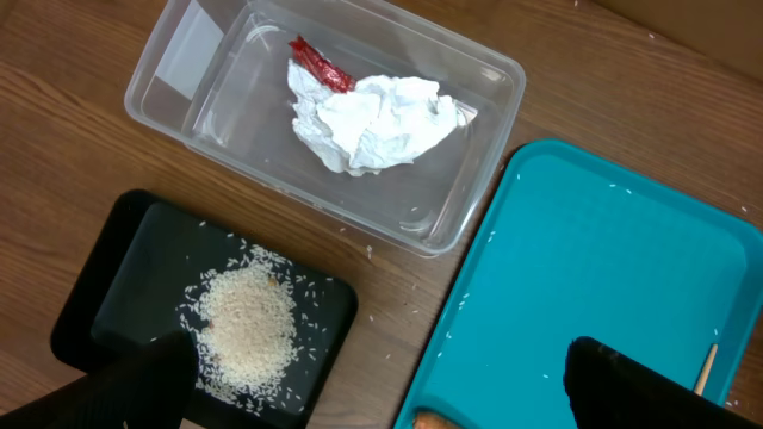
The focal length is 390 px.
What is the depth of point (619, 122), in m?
0.438
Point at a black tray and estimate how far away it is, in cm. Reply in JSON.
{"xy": [157, 248], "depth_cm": 42.3}
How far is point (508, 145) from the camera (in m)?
0.435
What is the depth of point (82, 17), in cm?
44.8
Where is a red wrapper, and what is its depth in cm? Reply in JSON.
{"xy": [329, 75], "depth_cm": 39.2}
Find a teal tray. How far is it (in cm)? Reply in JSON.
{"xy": [608, 260], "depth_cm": 42.3}
